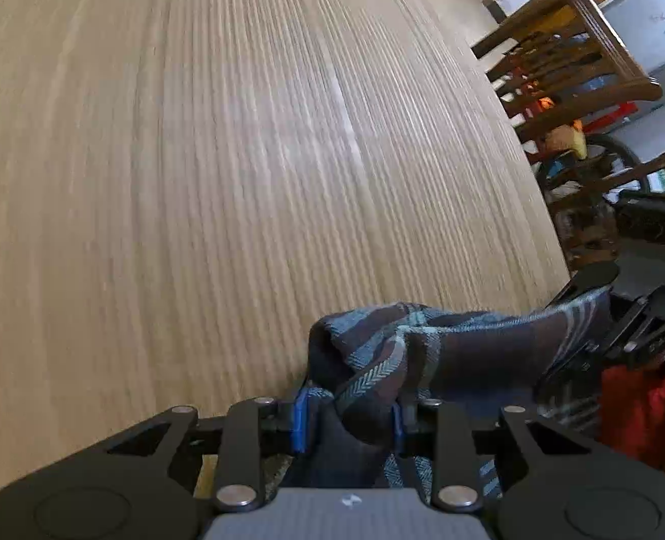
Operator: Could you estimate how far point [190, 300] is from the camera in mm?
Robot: 184 mm.
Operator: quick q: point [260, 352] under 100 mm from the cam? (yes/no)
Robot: No.
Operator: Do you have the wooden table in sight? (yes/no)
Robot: Yes.
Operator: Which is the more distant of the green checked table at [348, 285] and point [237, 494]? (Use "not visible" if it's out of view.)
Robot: not visible
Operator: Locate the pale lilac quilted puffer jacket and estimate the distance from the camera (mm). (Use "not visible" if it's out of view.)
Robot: not visible
